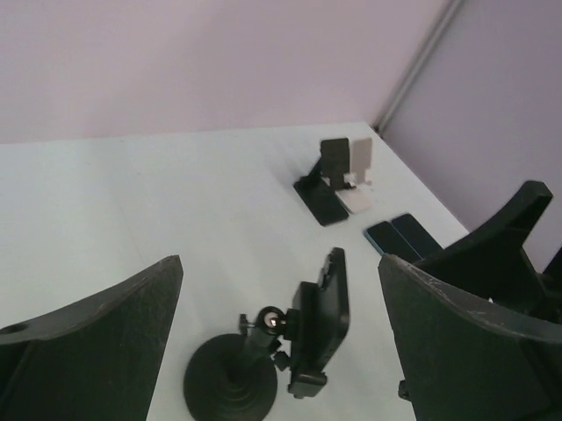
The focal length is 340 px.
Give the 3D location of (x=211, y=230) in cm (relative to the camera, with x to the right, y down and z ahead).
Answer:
(-11.9, 2.8, 56.0)

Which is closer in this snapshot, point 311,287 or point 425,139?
point 311,287

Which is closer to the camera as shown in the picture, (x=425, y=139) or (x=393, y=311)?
(x=393, y=311)

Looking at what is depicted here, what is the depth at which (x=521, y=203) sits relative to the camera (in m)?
0.22

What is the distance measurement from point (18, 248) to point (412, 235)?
0.66m

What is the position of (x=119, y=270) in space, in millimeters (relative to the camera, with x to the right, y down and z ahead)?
(-225, 78, 467)

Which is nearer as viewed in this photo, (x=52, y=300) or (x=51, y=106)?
(x=52, y=300)

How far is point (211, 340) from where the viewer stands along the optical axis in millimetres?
431

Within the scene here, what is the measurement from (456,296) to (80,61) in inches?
23.46

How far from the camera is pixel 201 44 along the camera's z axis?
22.64 inches

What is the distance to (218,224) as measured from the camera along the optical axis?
57.2cm

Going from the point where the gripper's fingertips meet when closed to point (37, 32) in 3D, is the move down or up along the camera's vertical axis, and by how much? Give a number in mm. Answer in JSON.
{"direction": "up", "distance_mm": 260}

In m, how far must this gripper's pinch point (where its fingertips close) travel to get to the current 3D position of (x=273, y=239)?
0.44

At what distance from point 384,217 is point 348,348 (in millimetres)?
311

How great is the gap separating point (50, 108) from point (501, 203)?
902mm

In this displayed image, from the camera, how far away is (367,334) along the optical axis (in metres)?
0.52

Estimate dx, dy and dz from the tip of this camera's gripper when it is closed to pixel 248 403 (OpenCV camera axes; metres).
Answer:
(-0.040, 0.206, 0.250)

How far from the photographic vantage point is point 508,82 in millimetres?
711

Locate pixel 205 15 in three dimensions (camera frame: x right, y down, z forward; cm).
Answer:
(-12.6, -31.6, 54.2)

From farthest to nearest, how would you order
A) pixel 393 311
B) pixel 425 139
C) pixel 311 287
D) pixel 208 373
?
pixel 425 139
pixel 208 373
pixel 311 287
pixel 393 311

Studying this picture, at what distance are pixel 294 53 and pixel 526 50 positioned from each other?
1.513 feet

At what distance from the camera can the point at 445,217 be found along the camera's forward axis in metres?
0.78

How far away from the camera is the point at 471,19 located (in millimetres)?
746

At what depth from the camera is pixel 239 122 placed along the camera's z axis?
2.455 ft

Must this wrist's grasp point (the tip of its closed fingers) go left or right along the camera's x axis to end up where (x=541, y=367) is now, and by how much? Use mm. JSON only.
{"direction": "right", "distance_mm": 44}

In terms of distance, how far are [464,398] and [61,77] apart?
0.62 meters

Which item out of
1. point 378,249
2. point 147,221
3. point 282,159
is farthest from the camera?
point 282,159
